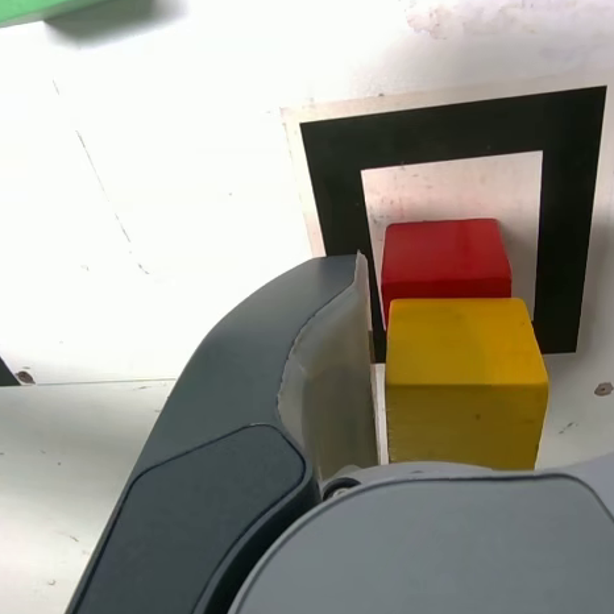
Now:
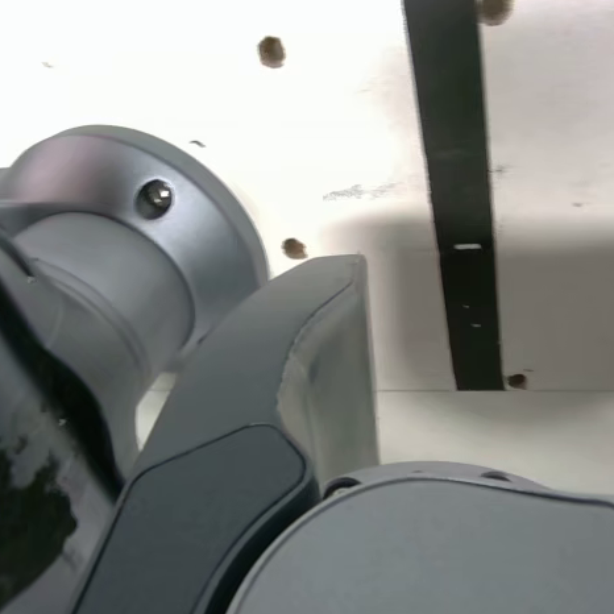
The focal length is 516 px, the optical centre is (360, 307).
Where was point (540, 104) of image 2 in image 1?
out of view
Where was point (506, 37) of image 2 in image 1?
out of view
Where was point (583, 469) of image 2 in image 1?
[120, 449]
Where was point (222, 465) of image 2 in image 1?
on the gripper
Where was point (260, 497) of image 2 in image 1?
on the gripper
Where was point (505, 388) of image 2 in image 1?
[19, 383]
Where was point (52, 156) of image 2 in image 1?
out of view
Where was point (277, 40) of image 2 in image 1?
out of view
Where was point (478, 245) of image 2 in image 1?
out of view
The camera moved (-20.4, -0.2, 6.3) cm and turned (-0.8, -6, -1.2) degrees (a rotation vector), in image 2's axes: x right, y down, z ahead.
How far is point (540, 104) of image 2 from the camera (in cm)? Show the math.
In image 1: out of view, so can't triangulate
Depth by eye ≈ 14.6 cm
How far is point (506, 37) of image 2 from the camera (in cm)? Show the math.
In image 1: out of view, so can't triangulate
Depth by eye ≈ 13.8 cm
